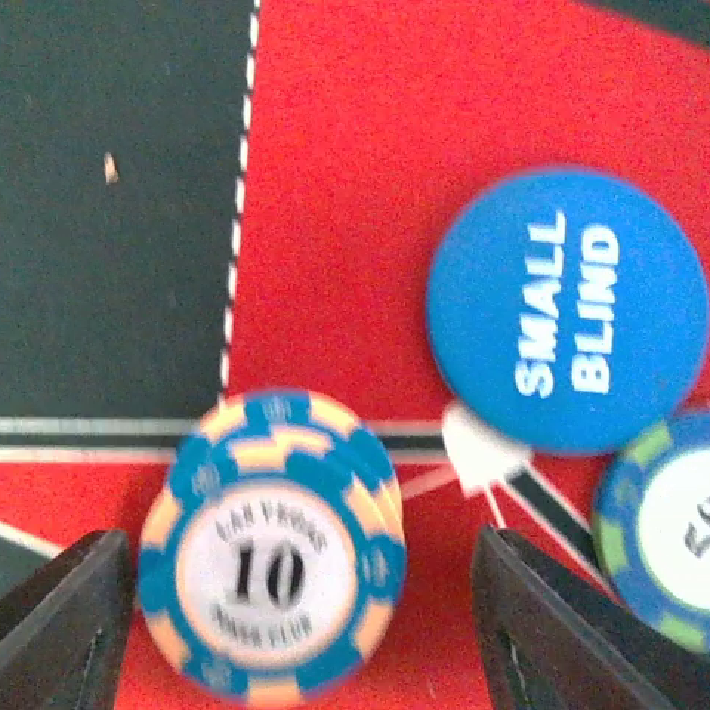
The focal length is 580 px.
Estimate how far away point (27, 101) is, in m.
0.10
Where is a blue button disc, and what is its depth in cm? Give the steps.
Position in the image: (568, 317)
Endpoints: (466, 208), (670, 412)
Apparent size = sqrt((670 - 466)**2 + (412 - 208)**2) = 288 px
Actual size ~ 5.0 cm
Distance from the camera = focal length * actual size / apparent size = 580 * 5.0 / 288 = 10.1 cm
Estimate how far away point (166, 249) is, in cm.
10.1
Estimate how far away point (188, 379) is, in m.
0.10
